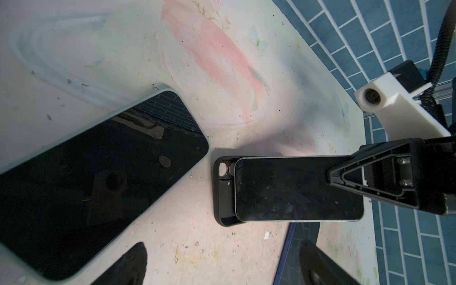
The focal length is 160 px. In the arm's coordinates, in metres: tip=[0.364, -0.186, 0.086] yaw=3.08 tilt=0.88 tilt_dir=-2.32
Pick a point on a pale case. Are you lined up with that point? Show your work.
Pale case: pixel (94, 182)
Spot straight below the gripper: (173, 225)
Gap right in the picture ≈ -0.062 m
Gap up in the picture ≈ 0.037 m
Picture right, in the arm's axes = (cos(yaw), sin(yaw)) = (cos(3.08), sin(3.08)) = (-0.998, 0.062)
Picture up, in the arm's axes = (-sin(yaw), cos(yaw)) = (-0.062, -0.998)
Move = gap right × picture right + gap up × picture up = -0.062 × (-0.998, 0.062) + 0.037 × (-0.062, -0.998) = (0.060, -0.041) m
Goal = tip + move = (0.364, -0.186) + (0.060, -0.041) = (0.424, -0.227) m
Distance to move = √(0.060² + (-0.041)²) = 0.073 m
Lined up (within 0.02 m)? 0.073 ≥ 0.02, so no
